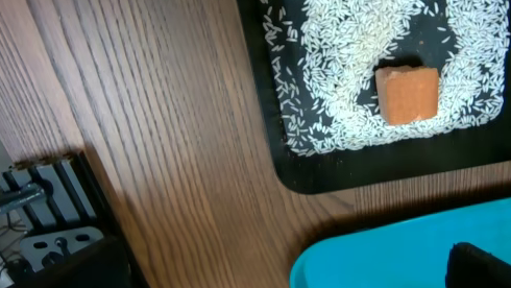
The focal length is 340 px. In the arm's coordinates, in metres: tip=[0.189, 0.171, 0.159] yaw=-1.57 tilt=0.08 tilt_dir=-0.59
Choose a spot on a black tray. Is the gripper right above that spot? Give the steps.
Black tray: at (499, 141)
Going straight down, the gripper lands at: (277, 96)
Offset right in the picture: about 0.172 m
Offset up in the picture: about -0.035 m
Picture right, in the arm's axes = (cos(yaw), sin(yaw)) = (cos(-1.57), sin(-1.57)) = (0.001, -1.000)
Picture up, in the arm's axes = (-sin(yaw), cos(yaw)) = (1.000, 0.001)
Move = offset right * picture right + offset up * picture up = 0.172 * (0.001, -1.000) + (-0.035) * (1.000, 0.001) = (-0.035, -0.172) m
New position = tip + move = (0.189, 0.171) + (-0.035, -0.172) = (0.154, -0.001) m
Length of the move = sqrt((-0.035)^2 + (-0.172)^2) = 0.176 m
Lined up (within 0.02 m)? 0.176 >= 0.02, so no
